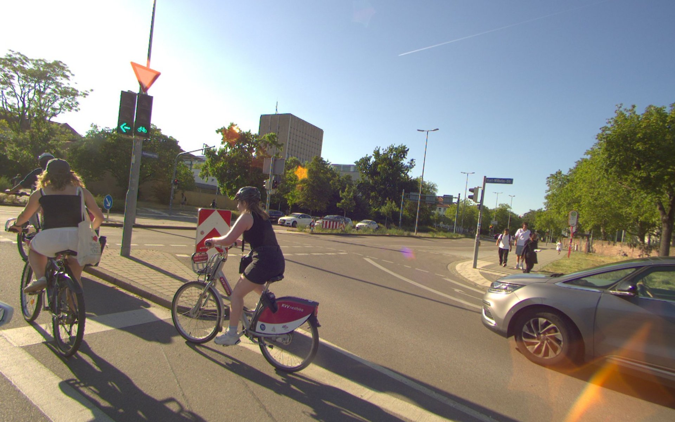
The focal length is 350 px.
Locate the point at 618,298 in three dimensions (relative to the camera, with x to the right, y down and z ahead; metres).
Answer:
(3.31, 0.89, 4.11)

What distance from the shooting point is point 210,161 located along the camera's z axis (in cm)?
4470

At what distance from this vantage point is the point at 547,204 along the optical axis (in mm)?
58932

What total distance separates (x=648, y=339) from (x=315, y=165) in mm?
60953

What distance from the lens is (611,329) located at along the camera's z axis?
13.4 ft

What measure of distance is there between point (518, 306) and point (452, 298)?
3.58 m

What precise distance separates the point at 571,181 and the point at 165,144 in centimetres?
6095

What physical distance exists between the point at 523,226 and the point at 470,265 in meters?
2.89

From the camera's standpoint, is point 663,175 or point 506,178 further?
point 663,175

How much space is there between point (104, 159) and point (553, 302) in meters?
37.0

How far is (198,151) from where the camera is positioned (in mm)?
28059

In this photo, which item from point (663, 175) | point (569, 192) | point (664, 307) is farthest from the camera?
point (569, 192)

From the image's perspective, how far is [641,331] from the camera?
391 cm

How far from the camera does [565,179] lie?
57902 millimetres

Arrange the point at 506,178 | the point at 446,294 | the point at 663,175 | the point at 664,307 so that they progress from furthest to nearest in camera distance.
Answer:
the point at 663,175 → the point at 506,178 → the point at 446,294 → the point at 664,307

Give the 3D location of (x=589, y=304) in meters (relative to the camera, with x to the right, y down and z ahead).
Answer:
(3.08, 0.99, 4.27)

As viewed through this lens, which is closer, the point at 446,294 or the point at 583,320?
the point at 583,320

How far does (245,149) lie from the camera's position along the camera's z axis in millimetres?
49876

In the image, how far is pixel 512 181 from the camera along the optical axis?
1294 centimetres

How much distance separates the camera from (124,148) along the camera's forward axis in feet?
102

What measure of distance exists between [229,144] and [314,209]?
21128mm

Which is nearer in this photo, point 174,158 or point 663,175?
point 663,175

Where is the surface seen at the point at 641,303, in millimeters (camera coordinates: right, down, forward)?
(3463, 913, 3978)
